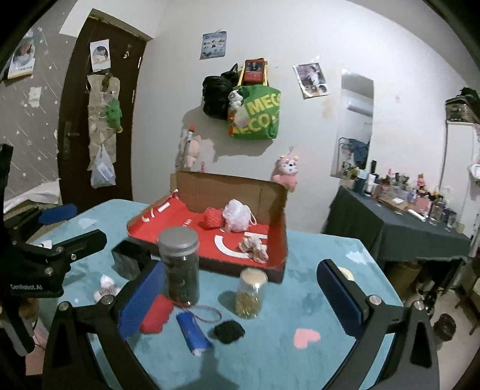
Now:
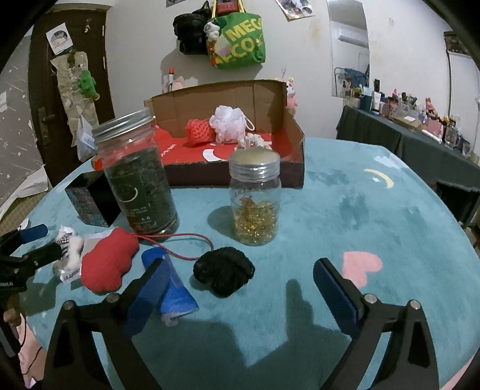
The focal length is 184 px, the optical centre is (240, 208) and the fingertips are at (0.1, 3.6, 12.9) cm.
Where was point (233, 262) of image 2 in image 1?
[235, 328]
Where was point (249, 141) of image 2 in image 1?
[251, 242]
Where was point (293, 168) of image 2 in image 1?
[277, 273]
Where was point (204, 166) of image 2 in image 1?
[220, 263]
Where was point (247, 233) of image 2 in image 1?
[242, 312]
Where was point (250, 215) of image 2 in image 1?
[246, 303]
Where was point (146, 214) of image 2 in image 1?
[185, 293]
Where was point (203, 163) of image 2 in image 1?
[219, 261]
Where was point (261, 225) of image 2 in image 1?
[251, 309]
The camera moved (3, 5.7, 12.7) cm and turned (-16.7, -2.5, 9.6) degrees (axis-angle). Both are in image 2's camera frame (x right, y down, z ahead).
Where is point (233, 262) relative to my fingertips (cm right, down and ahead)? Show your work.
Match in image 1: (235, 328)
Lens distortion: too large to triangulate
Depth ≈ 12.1 cm
Right of the camera ≈ -0.5 cm
Down from the camera ≈ 3.7 cm
Offset = (right, down, depth) - fingertips = (-0.5, 3.7, 12.1) - (0.1, 3.6, 12.9) = (-0.6, 0.1, -0.8) cm
Would closing now pinch that exact spot? yes
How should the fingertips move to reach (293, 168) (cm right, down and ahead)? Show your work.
Match in image 1: (277, 273)
Lens distortion: too large to triangulate
Depth ≈ 21.3 cm
Right of the camera ≈ 6.4 cm
Down from the camera ≈ -4.8 cm
Offset = (right, down, depth) - fingertips = (6.4, -4.8, 21.3) - (0.1, 3.6, 12.9) = (6.3, -8.4, 8.4) cm
Would closing now pinch that exact spot? no
